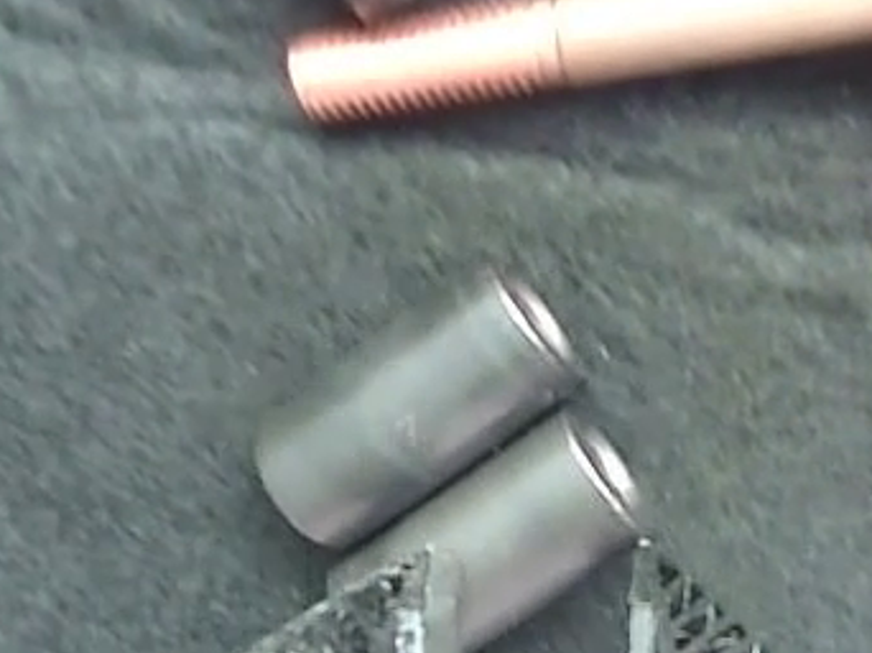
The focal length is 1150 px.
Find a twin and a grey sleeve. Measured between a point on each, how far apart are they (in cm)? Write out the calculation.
Twin: at (409, 419), depth ≈ 13.9 cm
Grey sleeve: at (495, 536), depth ≈ 13.9 cm
Offset in the image plane ≈ 1.8 cm
Depth offset = 13.9 − 13.9 = 0.0 cm
Straight-line distance = √(offset in the image plane² + depth offset²) = √(1.8² + 0.0²) = 1.8 cm
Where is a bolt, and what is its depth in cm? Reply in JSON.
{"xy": [687, 11], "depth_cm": 13.0}
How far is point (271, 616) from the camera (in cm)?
15.6
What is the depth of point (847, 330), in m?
0.141
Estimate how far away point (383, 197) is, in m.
0.144
